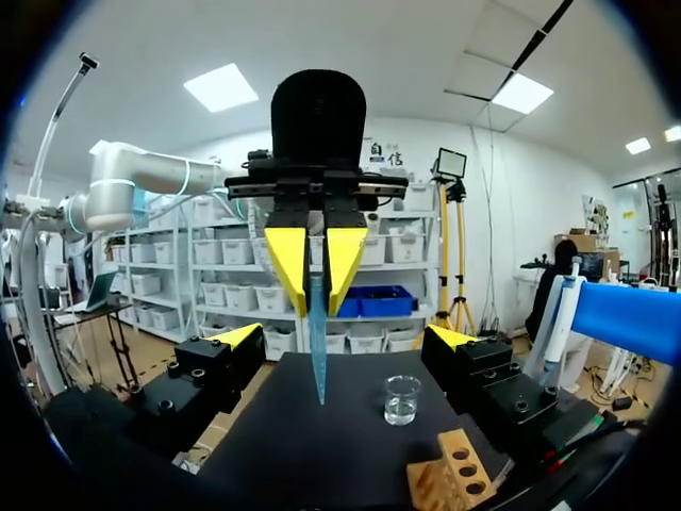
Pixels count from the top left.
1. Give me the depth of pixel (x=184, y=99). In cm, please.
147.5 centimetres.
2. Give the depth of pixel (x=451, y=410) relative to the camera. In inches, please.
12.5 inches.
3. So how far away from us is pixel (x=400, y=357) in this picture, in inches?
23.5 inches.
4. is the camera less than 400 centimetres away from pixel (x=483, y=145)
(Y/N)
Y.
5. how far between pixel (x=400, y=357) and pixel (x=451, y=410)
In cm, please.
28.1 centimetres.
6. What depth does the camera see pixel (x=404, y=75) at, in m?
1.539 metres.
